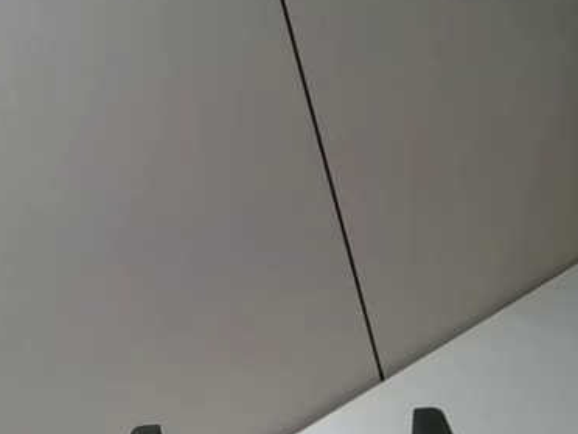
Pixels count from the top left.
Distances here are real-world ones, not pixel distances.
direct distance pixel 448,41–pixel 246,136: 9.2 in
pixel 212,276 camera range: 20.2 in
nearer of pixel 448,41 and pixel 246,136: Pixel 246,136
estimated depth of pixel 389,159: 23.2 in
